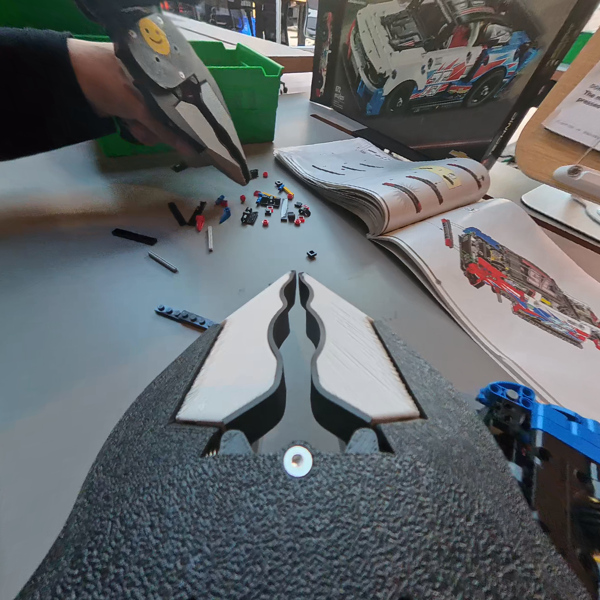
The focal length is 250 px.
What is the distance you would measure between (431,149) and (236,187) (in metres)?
0.368

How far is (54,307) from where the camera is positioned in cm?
20.7

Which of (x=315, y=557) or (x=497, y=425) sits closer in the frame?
(x=315, y=557)

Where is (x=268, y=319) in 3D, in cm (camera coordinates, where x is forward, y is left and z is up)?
(9.8, 1.2, -0.7)

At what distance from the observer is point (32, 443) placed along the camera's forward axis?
0.486 ft

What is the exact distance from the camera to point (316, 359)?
0.285 feet

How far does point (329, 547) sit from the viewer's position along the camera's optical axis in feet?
0.134

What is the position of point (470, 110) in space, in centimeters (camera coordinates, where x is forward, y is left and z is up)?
(39.2, -26.5, 29.6)

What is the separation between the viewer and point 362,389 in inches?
2.81

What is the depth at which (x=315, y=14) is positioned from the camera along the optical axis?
3.881 meters

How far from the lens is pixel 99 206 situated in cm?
29.7

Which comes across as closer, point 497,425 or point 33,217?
point 497,425

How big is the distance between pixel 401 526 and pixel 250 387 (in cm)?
4.4

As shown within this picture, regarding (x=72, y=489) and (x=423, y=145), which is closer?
(x=72, y=489)

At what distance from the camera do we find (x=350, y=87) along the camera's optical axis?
542mm

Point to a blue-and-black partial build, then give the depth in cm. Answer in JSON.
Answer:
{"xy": [532, 428], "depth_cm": 13.0}

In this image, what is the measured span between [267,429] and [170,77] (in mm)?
313

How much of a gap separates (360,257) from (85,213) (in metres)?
0.315
